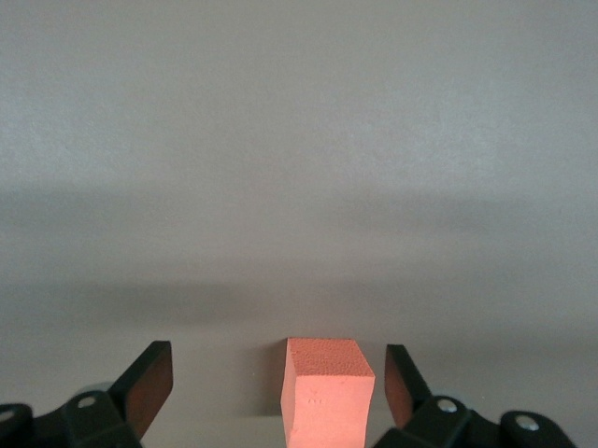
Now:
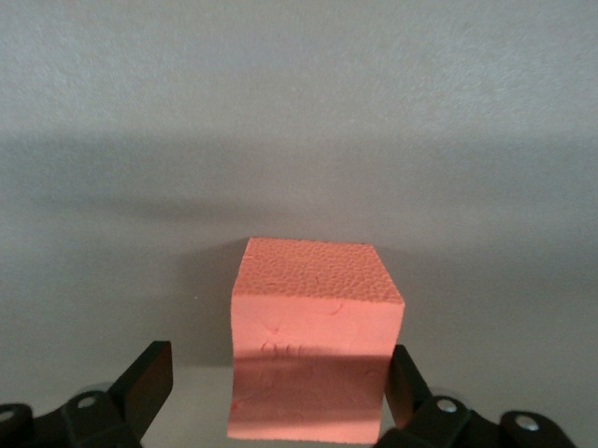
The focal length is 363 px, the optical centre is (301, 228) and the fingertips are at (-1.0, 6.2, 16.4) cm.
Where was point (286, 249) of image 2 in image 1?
[310, 346]
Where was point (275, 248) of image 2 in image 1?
[304, 345]
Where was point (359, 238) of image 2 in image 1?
[347, 335]
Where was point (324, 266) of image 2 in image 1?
[333, 356]
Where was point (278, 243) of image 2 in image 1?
[304, 341]
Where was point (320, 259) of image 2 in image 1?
[330, 351]
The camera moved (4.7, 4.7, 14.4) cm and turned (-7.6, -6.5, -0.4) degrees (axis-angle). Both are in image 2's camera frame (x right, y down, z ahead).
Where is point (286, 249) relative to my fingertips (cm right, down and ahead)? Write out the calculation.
Match in image 1: (310, 346)
Lens distortion: small
Without the rotation = (310, 346) rotated by (7.6, 6.5, 0.4) degrees = (350, 296)
Disparity in x = 350 − 286 = 64 px
Pixels from centre = 350 − 301 = 49 px
Depth = (focal length × move right − pixels from centre × move ahead) ÷ disparity = (363 × 4.7 − 49 × 14.4) ÷ 64 = (1706.1 − 705.6) ÷ 64 = 1000.5 ÷ 64 = 15.6 cm
Right of the camera = (x − centre x) × depth ÷ focal length = (286 − 301) × 15.6 ÷ 363 = -0.6 cm
Down from the camera = (y − centre y) × depth ÷ focal length = (249 − 228) × 15.6 ÷ 363 = 0.9 cm
Offset = (right, down, depth) − fingertips = (-0.6, 0.9, 15.6) − (-1.0, 6.2, 16.4) = (0.4, -5.3, -0.8) cm
Between the fingers? no
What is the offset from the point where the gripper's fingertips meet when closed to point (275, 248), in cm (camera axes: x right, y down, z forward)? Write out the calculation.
Match in image 1: (304, 345)
Lens distortion: small
Without the rotation = (304, 345) rotated by (7.6, 6.5, 0.4) degrees = (344, 294)
Disparity in x = 344 − 275 = 69 px
Pixels from centre = 344 − 301 = 43 px
Depth = (focal length × move right − pixels from centre × move ahead) ÷ disparity = (363 × 4.7 − 43 × 14.4) ÷ 69 = (1706.1 − 619.2) ÷ 69 = 1086.9 ÷ 69 = 15.8 cm
Right of the camera = (x − centre x) × depth ÷ focal length = (275 − 301) × 15.8 ÷ 363 = -1.1 cm
Down from the camera = (y − centre y) × depth ÷ focal length = (248 − 228) × 15.8 ÷ 363 = 0.9 cm
Offset = (right, down, depth) − fingertips = (-1.1, 0.9, 15.8) − (-1.0, 6.2, 16.4) = (-0.1, -5.3, -0.6) cm
Between the fingers? no
